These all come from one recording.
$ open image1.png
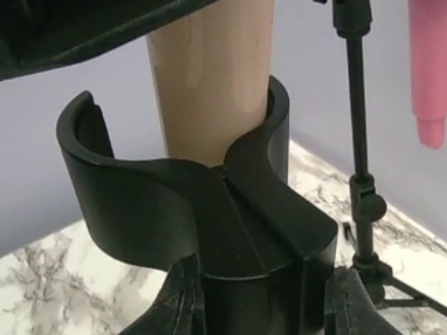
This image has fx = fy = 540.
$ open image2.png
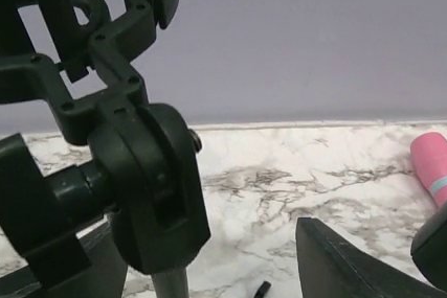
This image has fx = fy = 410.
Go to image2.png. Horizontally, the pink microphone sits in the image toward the right.
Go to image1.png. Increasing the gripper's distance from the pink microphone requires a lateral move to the left.
